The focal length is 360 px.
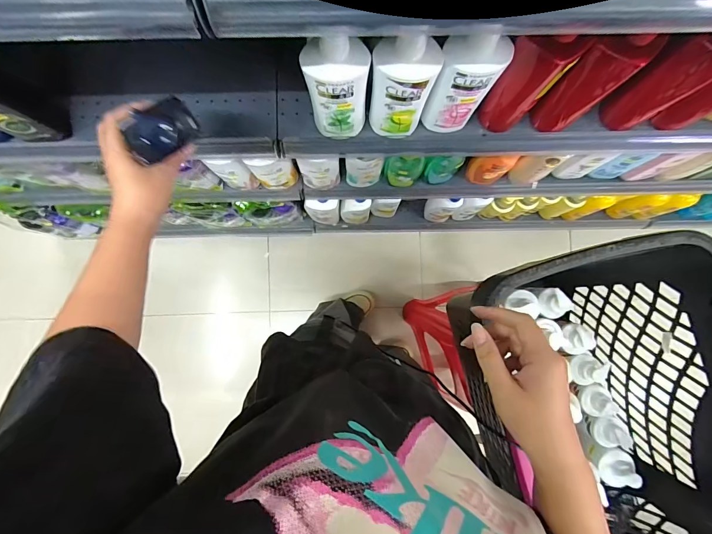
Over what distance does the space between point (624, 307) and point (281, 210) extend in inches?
35.52

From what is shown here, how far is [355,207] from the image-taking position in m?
1.096

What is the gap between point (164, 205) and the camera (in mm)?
440

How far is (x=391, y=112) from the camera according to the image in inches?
21.55

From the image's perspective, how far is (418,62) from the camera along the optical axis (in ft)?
1.501

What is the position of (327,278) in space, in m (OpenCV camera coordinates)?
(-0.118, 0.049, 1.470)

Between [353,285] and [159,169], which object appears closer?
[159,169]

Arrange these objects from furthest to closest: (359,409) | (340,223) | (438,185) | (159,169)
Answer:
(340,223) > (438,185) > (159,169) > (359,409)

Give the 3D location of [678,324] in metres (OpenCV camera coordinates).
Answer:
(0.540, 0.096, 0.605)

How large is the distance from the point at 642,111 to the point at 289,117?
575mm

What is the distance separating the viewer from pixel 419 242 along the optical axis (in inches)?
55.53

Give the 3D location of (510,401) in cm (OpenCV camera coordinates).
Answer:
(14.0, 12.2, 32.6)

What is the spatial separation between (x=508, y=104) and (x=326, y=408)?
21.86 inches

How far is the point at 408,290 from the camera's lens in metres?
1.428

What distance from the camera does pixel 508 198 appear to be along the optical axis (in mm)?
1045

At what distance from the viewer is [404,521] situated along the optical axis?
0.232 m

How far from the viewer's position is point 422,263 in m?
1.411

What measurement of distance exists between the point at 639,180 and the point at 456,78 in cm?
75.3

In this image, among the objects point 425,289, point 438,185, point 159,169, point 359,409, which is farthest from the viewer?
point 425,289

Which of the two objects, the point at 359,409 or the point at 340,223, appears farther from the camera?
the point at 340,223

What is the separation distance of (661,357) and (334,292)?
1.043m

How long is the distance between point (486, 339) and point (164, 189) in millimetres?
406
